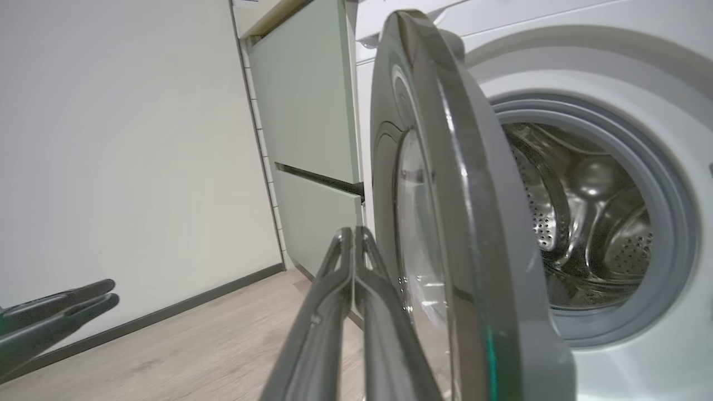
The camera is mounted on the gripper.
Please report the distance between the lens and pixel <218, 214>. In centimeters, please.
Answer: 107.7 cm
What depth would a depth sensor at the camera report for pixel <94, 218> (centimeters)?
Answer: 86.1 cm
What's the camera's distance to pixel <138, 245> (centimeters)?
Answer: 95.0 cm
how far is pixel <175, 353> from pixel <152, 199> in real life
In centimeters, please.
Answer: 52.4 cm
Range to pixel <133, 218> (centimeters)?
Answer: 92.4 cm
Give the 3D distance separating pixel <138, 245> and pixel <218, 25>. In centimeters, please.
Answer: 82.3 cm
Pixel <218, 25> is how far from the camera (centimeters)?
Answer: 92.6 cm
Looking at this photo, what's the depth of pixel <175, 353> (centimeters)?
Answer: 86.5 cm
